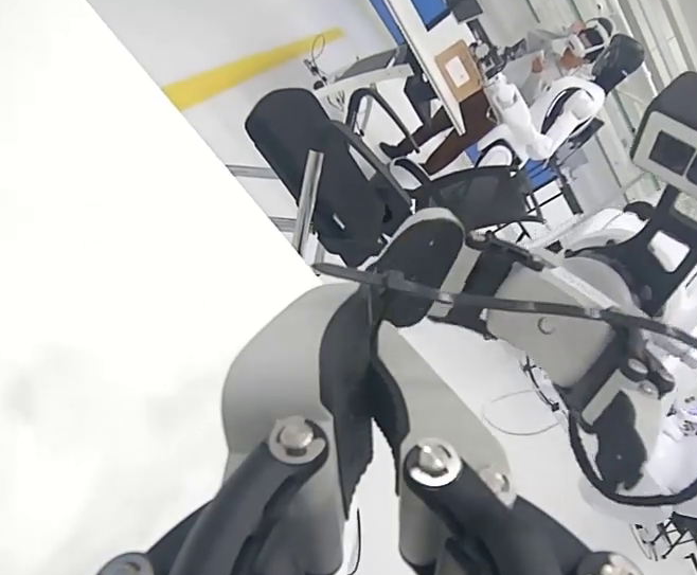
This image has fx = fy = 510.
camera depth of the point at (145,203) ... 47.5cm
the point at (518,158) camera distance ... 256.9cm
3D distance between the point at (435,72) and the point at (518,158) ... 63.9cm
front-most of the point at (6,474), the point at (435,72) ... The point at (6,474)
